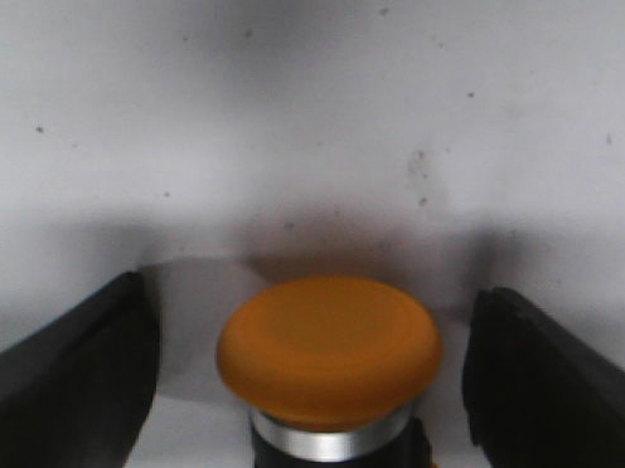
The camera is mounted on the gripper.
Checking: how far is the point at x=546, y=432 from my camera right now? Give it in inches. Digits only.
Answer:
3.6
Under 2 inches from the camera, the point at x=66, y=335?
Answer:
No
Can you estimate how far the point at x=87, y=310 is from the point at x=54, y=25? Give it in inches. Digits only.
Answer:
2.0
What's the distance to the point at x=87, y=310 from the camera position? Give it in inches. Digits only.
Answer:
4.0
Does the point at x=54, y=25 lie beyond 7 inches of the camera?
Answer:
No
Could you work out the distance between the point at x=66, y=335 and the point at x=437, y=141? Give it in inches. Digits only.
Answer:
2.9
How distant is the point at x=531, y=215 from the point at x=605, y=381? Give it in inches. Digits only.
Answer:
2.0
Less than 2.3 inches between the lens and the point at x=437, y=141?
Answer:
No
